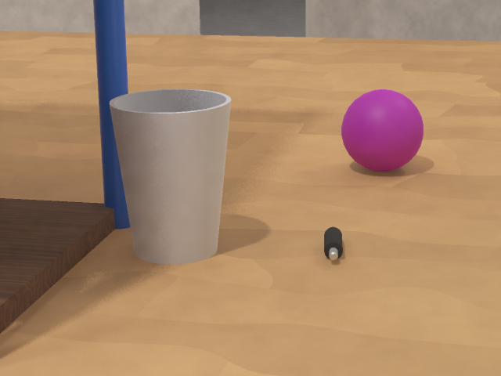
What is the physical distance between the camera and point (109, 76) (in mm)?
787

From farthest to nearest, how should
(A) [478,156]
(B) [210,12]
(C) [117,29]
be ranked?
1. (B) [210,12]
2. (A) [478,156]
3. (C) [117,29]

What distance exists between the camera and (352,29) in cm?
364.1

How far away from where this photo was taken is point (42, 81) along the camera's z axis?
136.4cm

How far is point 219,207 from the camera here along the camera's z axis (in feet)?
2.474

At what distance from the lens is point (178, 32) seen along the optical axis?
3.435m

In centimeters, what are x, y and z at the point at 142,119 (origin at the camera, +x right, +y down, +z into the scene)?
(-6.6, -4.2, 71.0)

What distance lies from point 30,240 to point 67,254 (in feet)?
0.106

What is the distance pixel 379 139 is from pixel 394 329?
303 millimetres

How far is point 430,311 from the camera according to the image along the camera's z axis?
66.0 cm

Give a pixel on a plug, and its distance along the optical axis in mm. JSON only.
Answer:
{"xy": [333, 244], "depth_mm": 744}

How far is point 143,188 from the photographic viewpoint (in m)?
0.729

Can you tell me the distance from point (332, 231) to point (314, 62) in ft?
2.362

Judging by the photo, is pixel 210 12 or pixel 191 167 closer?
pixel 191 167

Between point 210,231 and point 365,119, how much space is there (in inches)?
8.76

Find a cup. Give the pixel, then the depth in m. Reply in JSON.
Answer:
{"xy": [172, 170], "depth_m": 0.720}

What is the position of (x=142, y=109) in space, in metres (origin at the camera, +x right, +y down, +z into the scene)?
(-0.072, -0.052, 0.772)

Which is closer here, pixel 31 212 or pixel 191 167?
pixel 191 167

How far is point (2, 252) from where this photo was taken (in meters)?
0.725
